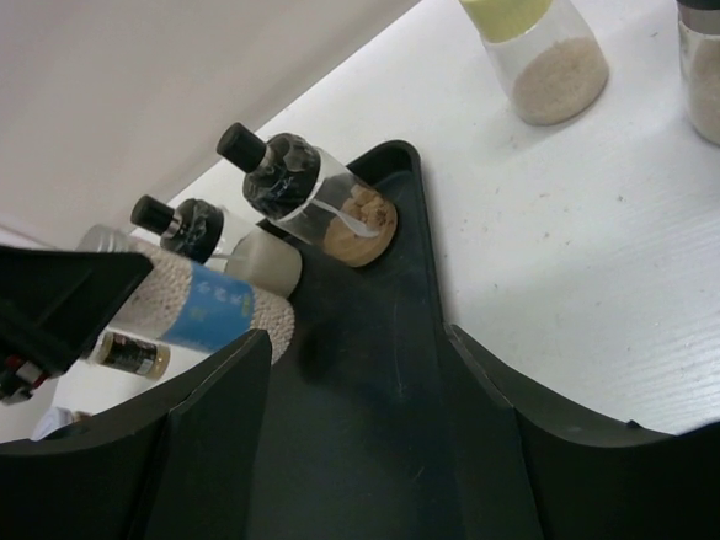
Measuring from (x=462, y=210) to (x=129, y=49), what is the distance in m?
0.449

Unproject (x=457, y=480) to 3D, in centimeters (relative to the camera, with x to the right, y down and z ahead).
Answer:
(5.5, 11.8, 26.8)

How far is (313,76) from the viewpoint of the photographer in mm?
606

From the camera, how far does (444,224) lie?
35.5cm

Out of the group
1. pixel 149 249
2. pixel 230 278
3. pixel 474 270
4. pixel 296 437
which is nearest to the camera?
pixel 149 249

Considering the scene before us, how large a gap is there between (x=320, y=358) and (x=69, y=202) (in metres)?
0.615

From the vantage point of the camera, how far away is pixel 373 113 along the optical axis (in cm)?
47.2

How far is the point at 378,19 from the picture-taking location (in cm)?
54.4

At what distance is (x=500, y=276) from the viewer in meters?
0.308

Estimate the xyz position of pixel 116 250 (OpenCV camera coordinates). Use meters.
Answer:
(-0.142, -0.011, 0.283)

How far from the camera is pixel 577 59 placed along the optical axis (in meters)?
0.287

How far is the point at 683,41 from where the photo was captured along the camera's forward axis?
216 mm

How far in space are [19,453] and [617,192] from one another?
0.301m

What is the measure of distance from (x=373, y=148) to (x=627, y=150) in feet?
0.640

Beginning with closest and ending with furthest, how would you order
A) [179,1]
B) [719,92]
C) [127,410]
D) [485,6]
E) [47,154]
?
[127,410] < [719,92] < [485,6] < [179,1] < [47,154]

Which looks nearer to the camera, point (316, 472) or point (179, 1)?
point (316, 472)

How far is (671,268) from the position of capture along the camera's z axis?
0.795 feet

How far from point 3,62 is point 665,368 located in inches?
28.01

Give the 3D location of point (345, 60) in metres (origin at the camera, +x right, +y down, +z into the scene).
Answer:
(-0.018, -0.256, 0.593)

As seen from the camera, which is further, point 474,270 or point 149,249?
point 474,270

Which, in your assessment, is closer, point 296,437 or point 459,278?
point 459,278

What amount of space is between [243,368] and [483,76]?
13.89 inches

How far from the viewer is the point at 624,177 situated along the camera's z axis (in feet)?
0.912
